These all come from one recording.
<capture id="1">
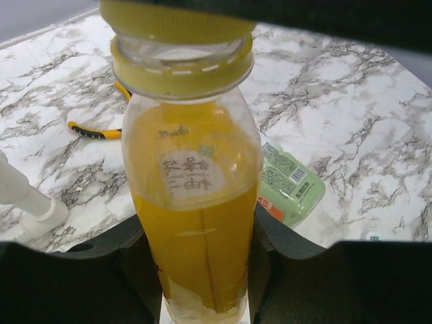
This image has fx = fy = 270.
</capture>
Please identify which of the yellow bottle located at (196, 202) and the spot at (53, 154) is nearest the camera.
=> Should be the yellow bottle located at (196, 202).
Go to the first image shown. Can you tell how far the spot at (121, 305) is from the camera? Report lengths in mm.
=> Its depth is about 69 mm.
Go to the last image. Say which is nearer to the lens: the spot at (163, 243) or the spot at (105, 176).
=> The spot at (163, 243) is closer.
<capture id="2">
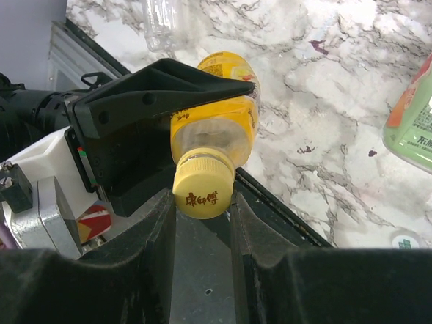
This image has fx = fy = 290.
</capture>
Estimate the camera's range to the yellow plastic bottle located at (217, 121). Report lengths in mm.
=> Roughly 185 mm.
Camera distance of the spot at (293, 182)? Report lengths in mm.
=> The depth is 422 mm.
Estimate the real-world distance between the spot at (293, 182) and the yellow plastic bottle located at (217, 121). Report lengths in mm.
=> Roughly 268 mm.
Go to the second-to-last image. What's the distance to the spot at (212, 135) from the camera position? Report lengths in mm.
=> 71 mm or so.
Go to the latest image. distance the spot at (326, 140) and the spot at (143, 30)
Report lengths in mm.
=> 365 mm or so.
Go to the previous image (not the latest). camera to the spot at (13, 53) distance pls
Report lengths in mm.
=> It's about 457 mm away.
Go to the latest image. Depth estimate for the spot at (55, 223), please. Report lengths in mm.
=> 149 mm.
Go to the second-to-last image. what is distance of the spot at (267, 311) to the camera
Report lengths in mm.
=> Looks like 75 mm.
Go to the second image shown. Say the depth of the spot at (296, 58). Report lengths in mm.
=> Close to 372 mm.
